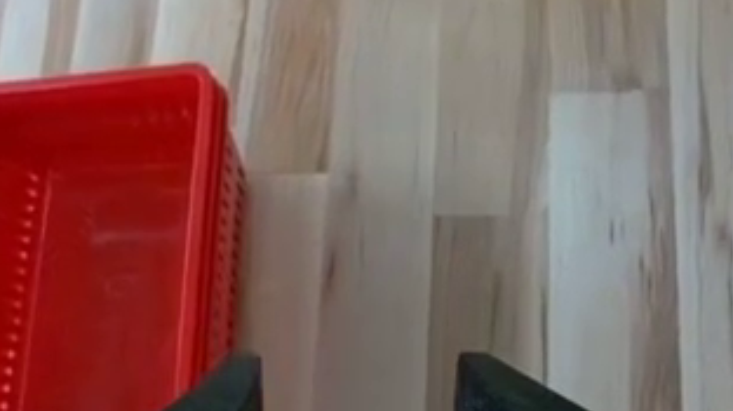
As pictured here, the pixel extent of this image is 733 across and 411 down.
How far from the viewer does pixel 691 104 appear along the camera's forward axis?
302 millimetres

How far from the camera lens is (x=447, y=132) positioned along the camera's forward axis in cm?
31.9

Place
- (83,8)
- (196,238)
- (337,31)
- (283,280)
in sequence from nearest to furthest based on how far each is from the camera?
(196,238) < (283,280) < (337,31) < (83,8)

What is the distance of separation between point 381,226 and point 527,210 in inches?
2.25

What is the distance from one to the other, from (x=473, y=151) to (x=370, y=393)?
105 mm

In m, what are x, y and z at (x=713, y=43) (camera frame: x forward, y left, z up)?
(0.308, -0.132, 0.061)

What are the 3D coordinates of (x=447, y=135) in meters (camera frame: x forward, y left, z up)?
(0.318, -0.032, 0.028)

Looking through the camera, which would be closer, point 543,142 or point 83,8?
point 543,142

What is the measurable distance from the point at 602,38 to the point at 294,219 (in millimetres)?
143

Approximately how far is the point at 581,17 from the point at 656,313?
123 millimetres

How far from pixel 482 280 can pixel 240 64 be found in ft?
0.484

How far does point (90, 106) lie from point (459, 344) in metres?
0.168

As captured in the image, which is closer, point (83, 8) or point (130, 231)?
point (130, 231)

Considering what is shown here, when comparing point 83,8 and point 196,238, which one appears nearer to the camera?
point 196,238

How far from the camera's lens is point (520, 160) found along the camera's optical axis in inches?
12.15

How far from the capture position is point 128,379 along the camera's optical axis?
302mm

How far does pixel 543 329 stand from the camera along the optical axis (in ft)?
0.941

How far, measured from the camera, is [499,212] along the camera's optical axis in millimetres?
304

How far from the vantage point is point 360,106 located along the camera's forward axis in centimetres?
33.0

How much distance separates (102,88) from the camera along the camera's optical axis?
27.9 cm

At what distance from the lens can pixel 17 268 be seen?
308mm

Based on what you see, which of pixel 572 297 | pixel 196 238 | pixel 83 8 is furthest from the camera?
pixel 83 8

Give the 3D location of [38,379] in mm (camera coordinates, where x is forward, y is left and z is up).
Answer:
(304, 138, -73)
